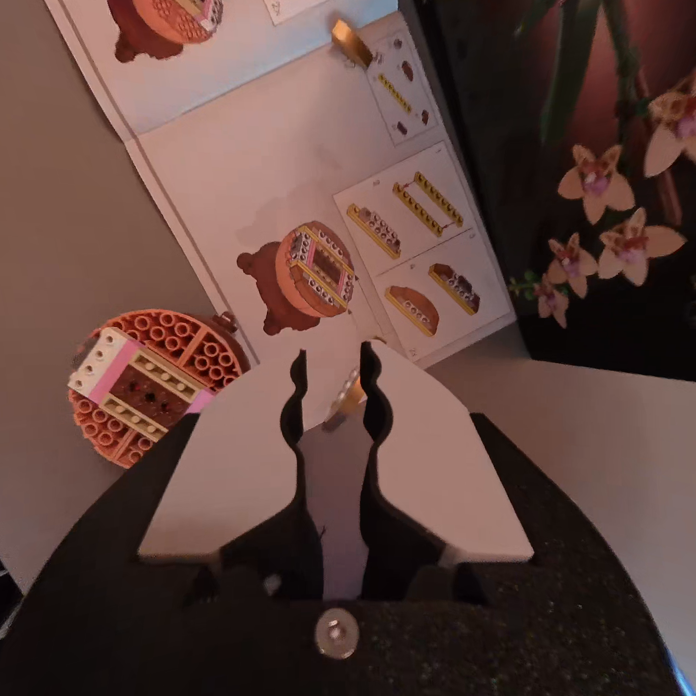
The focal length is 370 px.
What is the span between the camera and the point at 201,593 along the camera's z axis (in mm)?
58

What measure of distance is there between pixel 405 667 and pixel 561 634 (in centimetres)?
2.5

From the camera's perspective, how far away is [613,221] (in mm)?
158

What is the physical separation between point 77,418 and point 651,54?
0.26m

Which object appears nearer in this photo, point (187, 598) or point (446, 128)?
point (187, 598)

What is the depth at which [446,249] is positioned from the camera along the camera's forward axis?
24.5cm

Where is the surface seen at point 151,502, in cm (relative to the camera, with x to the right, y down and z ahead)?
(-3.8, 3.0, 6.7)

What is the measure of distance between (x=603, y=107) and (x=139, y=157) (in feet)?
0.74

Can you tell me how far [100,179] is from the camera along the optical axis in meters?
0.21

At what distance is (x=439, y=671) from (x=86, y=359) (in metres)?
0.18

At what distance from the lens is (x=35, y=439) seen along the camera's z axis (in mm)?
215

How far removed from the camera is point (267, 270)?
9.07 inches

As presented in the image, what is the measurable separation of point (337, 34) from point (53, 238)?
0.640 feet

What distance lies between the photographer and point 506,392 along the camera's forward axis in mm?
257

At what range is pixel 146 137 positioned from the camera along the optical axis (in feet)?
0.71

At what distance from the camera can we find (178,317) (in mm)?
176

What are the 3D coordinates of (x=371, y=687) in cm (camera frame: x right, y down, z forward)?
(0.3, 4.1, 4.1)

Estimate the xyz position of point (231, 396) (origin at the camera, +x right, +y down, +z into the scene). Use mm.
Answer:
(-31, 14, 98)

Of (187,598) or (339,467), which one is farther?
(339,467)

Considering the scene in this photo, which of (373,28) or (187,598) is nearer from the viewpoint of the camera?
(187,598)

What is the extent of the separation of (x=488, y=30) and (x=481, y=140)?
0.155 ft
